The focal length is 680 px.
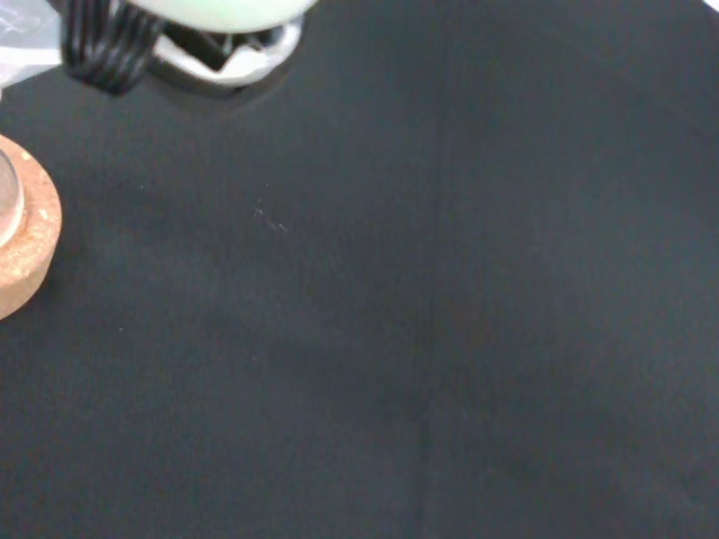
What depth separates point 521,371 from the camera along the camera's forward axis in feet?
1.359

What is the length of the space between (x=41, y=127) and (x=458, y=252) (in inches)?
9.77

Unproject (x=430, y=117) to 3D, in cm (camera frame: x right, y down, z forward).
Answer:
(4.9, -11.1, 49.8)

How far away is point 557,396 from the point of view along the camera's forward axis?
0.419m

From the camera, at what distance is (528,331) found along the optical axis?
435 millimetres

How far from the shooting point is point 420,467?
0.345 metres

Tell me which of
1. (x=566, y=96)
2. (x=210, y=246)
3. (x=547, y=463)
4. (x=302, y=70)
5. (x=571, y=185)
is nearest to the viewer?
(x=210, y=246)

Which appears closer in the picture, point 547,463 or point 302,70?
point 547,463

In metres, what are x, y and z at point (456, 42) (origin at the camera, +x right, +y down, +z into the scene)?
(0.077, -0.188, 0.568)

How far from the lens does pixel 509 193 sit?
50.0 cm

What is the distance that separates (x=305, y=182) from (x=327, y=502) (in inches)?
7.21

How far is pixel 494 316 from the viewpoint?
0.427m

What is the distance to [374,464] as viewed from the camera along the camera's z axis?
33.3 cm

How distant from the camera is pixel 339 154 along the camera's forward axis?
1.415 ft

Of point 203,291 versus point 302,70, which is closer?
point 203,291

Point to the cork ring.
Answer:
(21, 253)

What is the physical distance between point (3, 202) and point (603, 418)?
0.351 meters

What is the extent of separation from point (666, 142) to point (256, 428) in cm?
53.2
